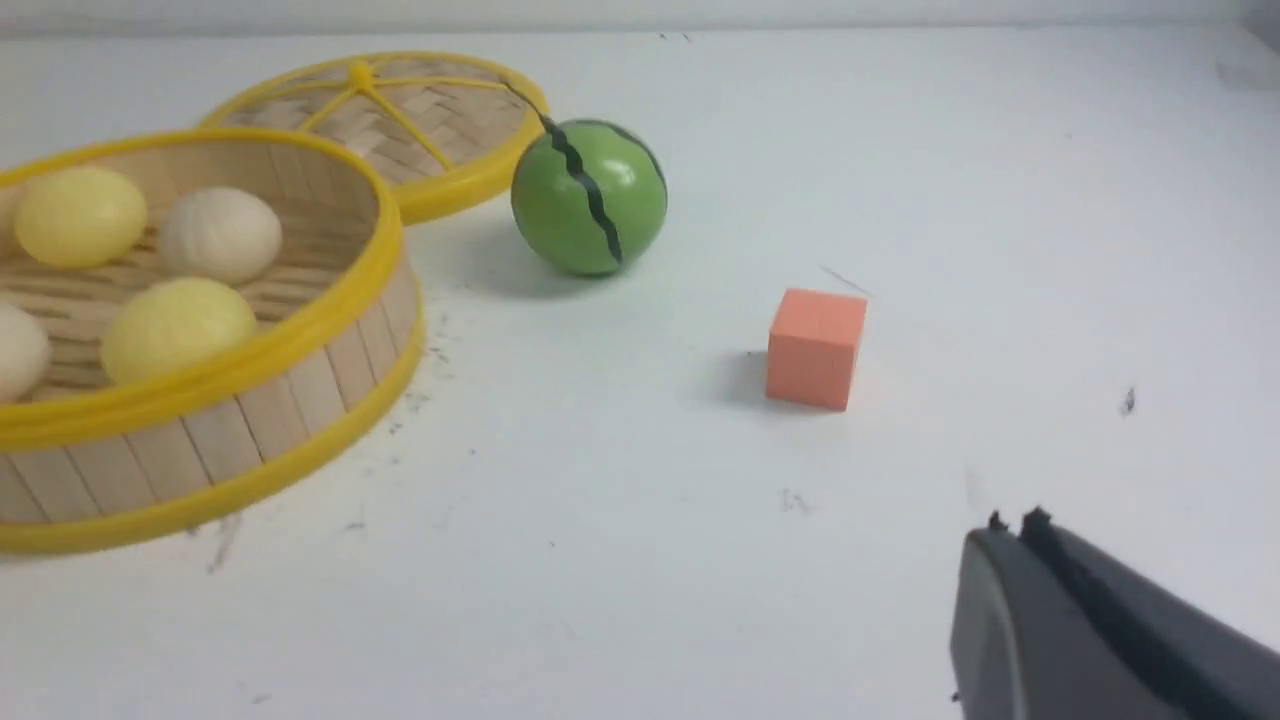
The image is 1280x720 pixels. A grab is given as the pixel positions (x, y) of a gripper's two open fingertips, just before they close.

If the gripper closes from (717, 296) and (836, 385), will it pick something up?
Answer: No

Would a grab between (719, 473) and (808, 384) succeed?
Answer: No

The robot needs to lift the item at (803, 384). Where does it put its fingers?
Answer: [[749, 359], [889, 384]]

